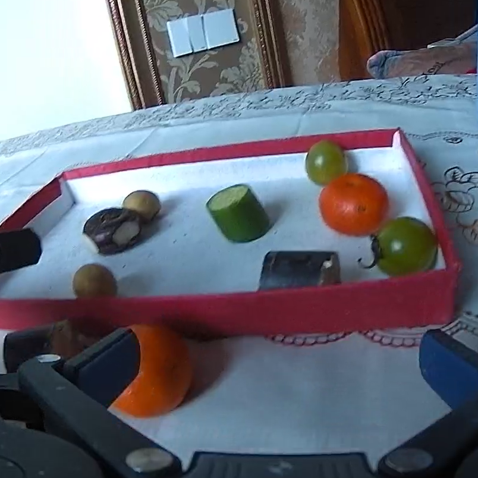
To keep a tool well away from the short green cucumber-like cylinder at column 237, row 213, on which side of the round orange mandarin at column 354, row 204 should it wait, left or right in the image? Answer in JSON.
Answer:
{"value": "right"}
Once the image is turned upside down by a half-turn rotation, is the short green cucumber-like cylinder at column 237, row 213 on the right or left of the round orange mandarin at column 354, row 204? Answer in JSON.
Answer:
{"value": "right"}
